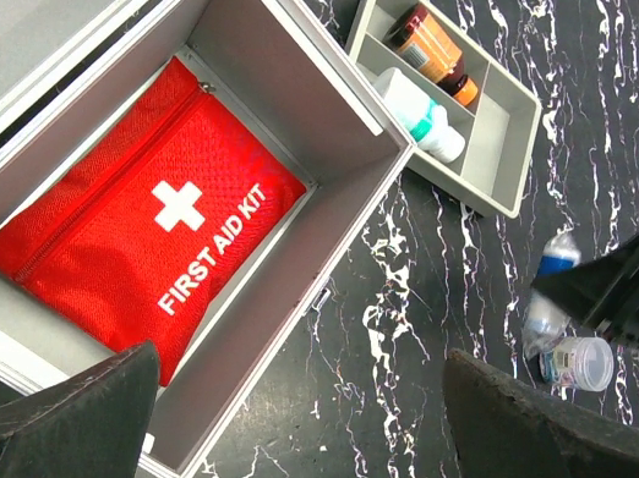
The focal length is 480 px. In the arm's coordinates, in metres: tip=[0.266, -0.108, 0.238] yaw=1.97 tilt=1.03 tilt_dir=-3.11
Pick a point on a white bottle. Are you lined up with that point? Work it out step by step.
White bottle: at (425, 119)
Spot straight below the gripper: (141, 338)
Error right in the image ≈ 0.224 m
Error up in the image ≈ 0.190 m
Image right, in the arm's axes = (cos(yaw), sin(yaw)) = (cos(1.97), sin(1.97)) = (-0.389, 0.921)
Image up, in the arm's axes = (-sin(yaw), cos(yaw)) = (-0.921, -0.389)
Move = error right · image right + error up · image up = 0.224 · (-0.389, 0.921) + 0.190 · (-0.921, -0.389) = (-0.262, 0.132) m
New position = tip + move = (0.266, -0.108) + (-0.262, 0.132) = (0.004, 0.024) m
Distance to move = √((-0.262)² + 0.132²) = 0.293 m
Lined up (within 0.02 m)? 0.293 ≥ 0.02, so no
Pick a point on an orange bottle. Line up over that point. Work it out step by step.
Orange bottle: at (416, 36)
Spot straight below the gripper: (141, 338)
Error right in the image ≈ 0.218 m
Error up in the image ≈ 0.265 m
Image right, in the arm's axes = (cos(yaw), sin(yaw)) = (cos(1.97), sin(1.97)) = (-0.389, 0.921)
Image up, in the arm's axes = (-sin(yaw), cos(yaw)) = (-0.921, -0.389)
Move = error right · image right + error up · image up = 0.218 · (-0.389, 0.921) + 0.265 · (-0.921, -0.389) = (-0.329, 0.098) m
New position = tip + move = (0.266, -0.108) + (-0.329, 0.098) = (-0.063, -0.010) m
Distance to move = √((-0.329)² + 0.098²) = 0.343 m
Lined up before moving (within 0.02 m)? 0.343 ≥ 0.02, so no
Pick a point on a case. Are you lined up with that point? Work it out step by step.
Case: at (272, 64)
Spot straight below the gripper: (141, 338)
Error right in the image ≈ 0.062 m
Error up in the image ≈ 0.181 m
Image right, in the arm's axes = (cos(yaw), sin(yaw)) = (cos(1.97), sin(1.97)) = (-0.389, 0.921)
Image up, in the arm's axes = (-sin(yaw), cos(yaw)) = (-0.921, -0.389)
Move = error right · image right + error up · image up = 0.062 · (-0.389, 0.921) + 0.181 · (-0.921, -0.389) = (-0.191, -0.013) m
New position = tip + move = (0.266, -0.108) + (-0.191, -0.013) = (0.075, -0.121) m
Distance to move = √((-0.191)² + (-0.013)²) = 0.191 m
Lined up (within 0.02 m)? 0.191 ≥ 0.02, so no
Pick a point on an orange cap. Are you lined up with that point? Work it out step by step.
Orange cap: at (468, 92)
Spot straight below the gripper: (141, 338)
Error right in the image ≈ 0.287 m
Error up in the image ≈ 0.233 m
Image right, in the arm's axes = (cos(yaw), sin(yaw)) = (cos(1.97), sin(1.97)) = (-0.389, 0.921)
Image up, in the arm's axes = (-sin(yaw), cos(yaw)) = (-0.921, -0.389)
Move = error right · image right + error up · image up = 0.287 · (-0.389, 0.921) + 0.233 · (-0.921, -0.389) = (-0.326, 0.174) m
New position = tip + move = (0.266, -0.108) + (-0.326, 0.174) = (-0.060, 0.066) m
Distance to move = √((-0.326)² + 0.174²) = 0.370 m
Lined up (within 0.02 m)? 0.370 ≥ 0.02, so no
